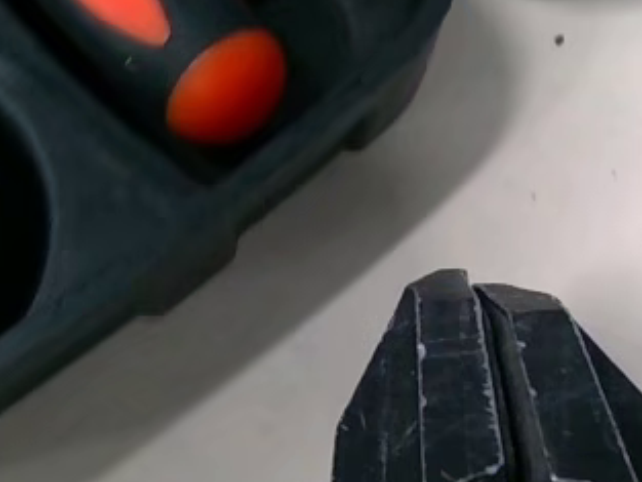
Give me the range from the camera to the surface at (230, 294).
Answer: 5.5 in.
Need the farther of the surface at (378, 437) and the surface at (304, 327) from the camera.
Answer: The surface at (304, 327).
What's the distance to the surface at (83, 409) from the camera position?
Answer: 5.2 in.
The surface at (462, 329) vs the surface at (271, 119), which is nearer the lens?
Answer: The surface at (462, 329).
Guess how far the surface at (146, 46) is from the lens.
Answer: 5.4 in.
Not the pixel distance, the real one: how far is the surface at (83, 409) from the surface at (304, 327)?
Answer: 1.5 in.
